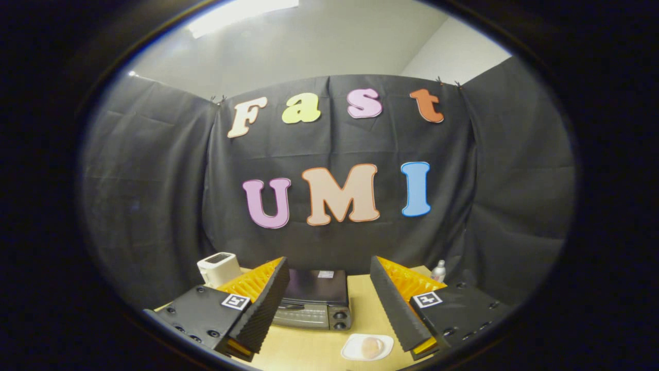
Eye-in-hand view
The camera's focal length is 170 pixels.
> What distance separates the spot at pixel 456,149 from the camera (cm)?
~74 centimeters
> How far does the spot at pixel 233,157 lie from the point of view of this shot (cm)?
~89 centimeters
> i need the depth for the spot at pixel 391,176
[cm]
~79 centimeters
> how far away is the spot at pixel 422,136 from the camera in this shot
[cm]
~77 centimeters
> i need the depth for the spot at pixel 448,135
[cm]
~75 centimeters
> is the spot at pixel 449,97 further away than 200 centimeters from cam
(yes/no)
no
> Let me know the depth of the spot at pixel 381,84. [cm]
~80 centimeters
